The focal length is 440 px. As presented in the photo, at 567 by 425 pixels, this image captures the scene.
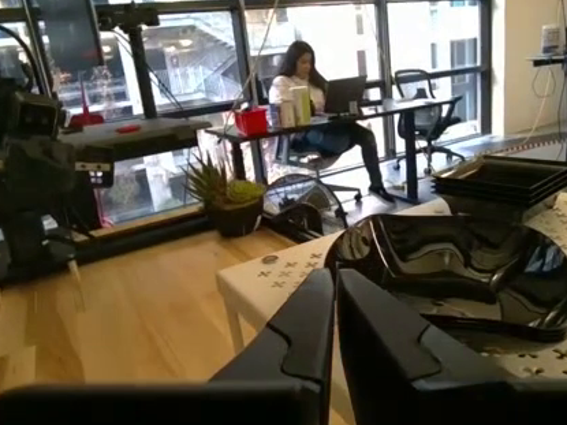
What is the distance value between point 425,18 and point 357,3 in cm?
81.5

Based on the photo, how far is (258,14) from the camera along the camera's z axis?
3.645m

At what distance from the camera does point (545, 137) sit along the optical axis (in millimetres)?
4564

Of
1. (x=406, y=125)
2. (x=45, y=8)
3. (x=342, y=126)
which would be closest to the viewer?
(x=45, y=8)

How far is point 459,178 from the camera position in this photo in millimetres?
262

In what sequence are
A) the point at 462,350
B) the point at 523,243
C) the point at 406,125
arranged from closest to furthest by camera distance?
the point at 462,350
the point at 523,243
the point at 406,125

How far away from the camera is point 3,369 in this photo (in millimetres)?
459

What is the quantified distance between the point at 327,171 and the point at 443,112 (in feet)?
3.524

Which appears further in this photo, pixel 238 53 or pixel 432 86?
pixel 432 86

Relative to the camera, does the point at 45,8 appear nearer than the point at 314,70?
Yes

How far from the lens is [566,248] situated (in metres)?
0.213

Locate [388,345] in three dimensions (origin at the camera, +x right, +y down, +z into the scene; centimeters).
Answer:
(1.6, 2.0, 6.7)

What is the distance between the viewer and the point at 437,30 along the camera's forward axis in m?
4.355

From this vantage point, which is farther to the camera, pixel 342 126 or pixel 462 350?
pixel 342 126

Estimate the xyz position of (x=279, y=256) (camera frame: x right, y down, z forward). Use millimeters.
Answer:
(-2, 25, 252)

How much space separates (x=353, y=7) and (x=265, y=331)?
14.166 ft

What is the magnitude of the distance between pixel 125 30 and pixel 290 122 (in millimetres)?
1286

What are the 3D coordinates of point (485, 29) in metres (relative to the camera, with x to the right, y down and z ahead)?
(2.103, -1.904, 4.504)

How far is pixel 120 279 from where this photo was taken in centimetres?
64.1

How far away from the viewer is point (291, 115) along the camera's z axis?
8.405 feet

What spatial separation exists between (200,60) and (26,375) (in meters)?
3.453

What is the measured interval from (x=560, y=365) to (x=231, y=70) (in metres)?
3.764

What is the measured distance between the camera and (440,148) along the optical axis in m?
4.170
